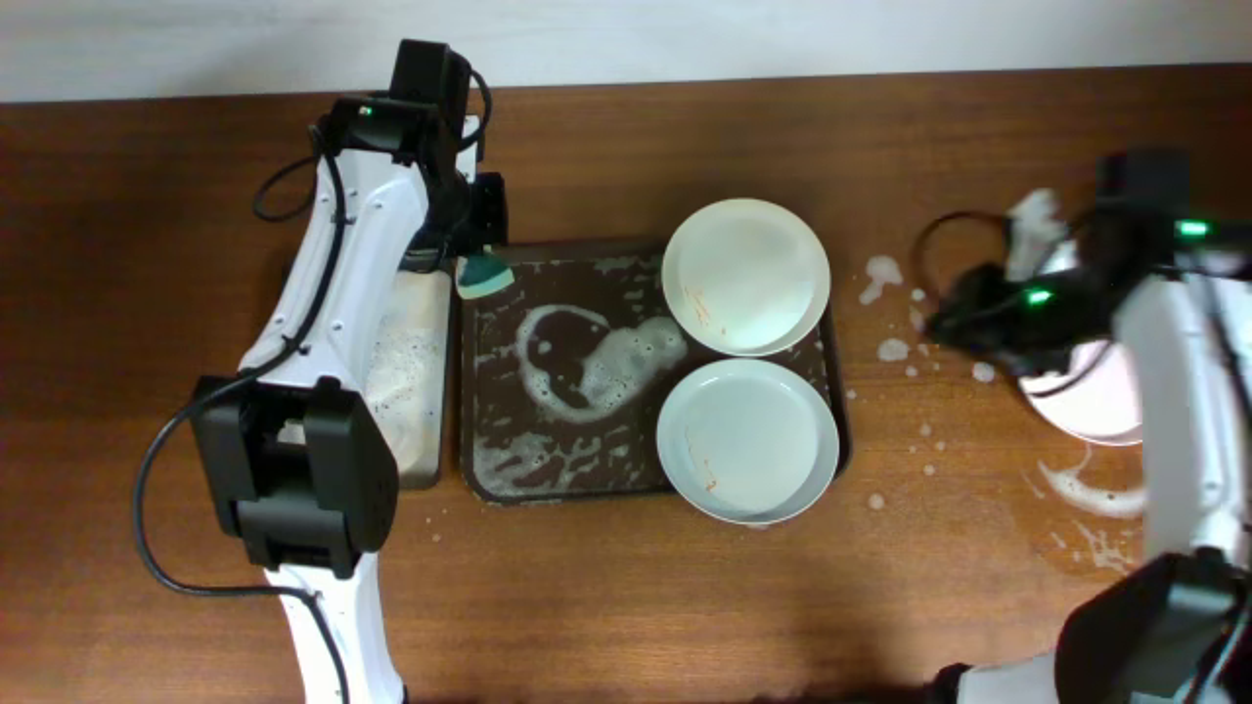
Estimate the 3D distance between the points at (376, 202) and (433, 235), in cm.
19.1
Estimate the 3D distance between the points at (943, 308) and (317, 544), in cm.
52.5
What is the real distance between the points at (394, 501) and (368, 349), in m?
0.10
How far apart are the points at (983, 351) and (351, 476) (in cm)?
48.2
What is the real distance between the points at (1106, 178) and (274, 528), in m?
0.60
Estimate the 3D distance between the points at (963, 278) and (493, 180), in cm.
40.5
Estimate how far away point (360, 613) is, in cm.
60.2
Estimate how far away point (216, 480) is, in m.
0.52
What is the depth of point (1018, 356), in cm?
69.4
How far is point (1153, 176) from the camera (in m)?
0.60
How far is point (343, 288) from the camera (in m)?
0.54
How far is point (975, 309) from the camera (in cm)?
68.3
